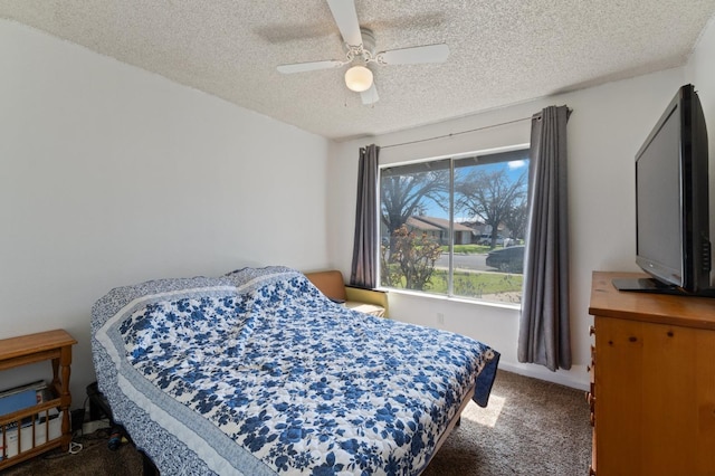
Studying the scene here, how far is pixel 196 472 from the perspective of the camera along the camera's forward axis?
1042 mm

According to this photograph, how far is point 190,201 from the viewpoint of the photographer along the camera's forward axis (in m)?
2.62

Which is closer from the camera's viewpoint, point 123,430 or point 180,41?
point 123,430

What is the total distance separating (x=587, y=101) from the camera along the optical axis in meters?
2.50

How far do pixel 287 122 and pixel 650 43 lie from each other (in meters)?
3.10

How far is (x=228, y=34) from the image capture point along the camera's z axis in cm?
185

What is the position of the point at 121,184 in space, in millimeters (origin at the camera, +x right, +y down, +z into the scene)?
(-1790, -402, 2234)

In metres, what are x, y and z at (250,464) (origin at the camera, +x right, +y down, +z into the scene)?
(-0.33, 0.71, 0.92)

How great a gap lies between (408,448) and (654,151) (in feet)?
5.97

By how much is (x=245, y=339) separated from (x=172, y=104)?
6.79 feet

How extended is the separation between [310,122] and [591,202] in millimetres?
2873

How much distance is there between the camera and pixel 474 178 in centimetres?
320

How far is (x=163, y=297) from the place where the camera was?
6.28ft

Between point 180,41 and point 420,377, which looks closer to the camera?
point 420,377

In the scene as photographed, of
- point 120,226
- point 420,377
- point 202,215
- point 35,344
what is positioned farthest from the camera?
point 202,215

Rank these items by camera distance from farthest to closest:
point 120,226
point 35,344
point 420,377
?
point 120,226, point 35,344, point 420,377

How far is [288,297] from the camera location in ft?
8.50

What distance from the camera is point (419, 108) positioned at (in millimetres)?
2936

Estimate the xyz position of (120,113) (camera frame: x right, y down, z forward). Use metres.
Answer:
(-1.79, -0.94, 2.23)

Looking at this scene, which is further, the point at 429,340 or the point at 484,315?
the point at 484,315

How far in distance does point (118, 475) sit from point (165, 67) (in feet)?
8.87

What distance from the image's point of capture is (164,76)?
2.43 meters

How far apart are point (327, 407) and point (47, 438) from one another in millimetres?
1846
